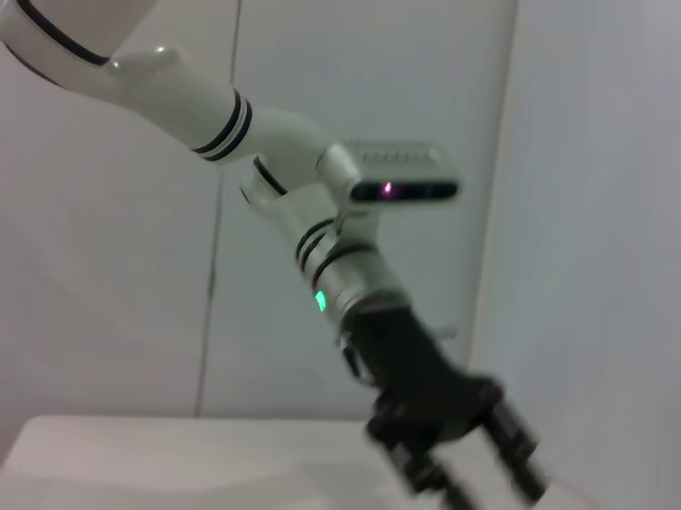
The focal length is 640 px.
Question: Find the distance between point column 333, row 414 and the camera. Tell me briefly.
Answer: Point column 333, row 414 is at a depth of 78.9 centimeters.

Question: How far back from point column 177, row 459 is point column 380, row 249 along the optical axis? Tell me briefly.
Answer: Point column 380, row 249 sits deeper in the scene than point column 177, row 459, by 19.2 centimeters.

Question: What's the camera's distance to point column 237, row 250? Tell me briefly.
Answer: Point column 237, row 250 has a depth from the camera of 73.5 centimeters.

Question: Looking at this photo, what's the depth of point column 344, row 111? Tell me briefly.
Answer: In this image, the depth of point column 344, row 111 is roughly 76.5 centimeters.

